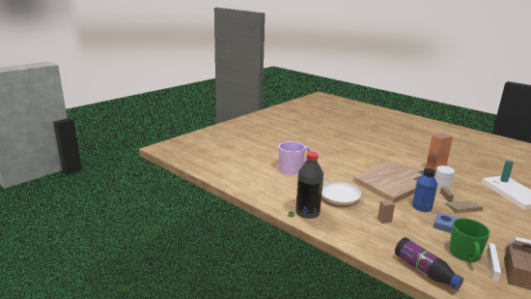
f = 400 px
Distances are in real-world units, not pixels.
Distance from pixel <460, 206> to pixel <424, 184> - 5.7 inches
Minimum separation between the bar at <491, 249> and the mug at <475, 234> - 0.6 inches
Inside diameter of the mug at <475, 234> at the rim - 3.0 inches
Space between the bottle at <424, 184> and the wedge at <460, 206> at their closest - 2.0 inches
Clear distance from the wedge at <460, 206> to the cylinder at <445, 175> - 2.6 inches
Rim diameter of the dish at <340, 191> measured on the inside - 4.7 inches
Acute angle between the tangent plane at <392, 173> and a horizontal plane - 0 degrees
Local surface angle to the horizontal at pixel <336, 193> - 2 degrees
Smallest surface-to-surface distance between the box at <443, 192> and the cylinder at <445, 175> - 0.7 inches
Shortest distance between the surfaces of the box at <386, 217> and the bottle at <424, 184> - 4.1 inches
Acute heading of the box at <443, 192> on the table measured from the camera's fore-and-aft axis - 4 degrees
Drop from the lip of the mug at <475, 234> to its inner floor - 2.5 inches
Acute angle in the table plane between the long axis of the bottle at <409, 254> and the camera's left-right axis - 56 degrees
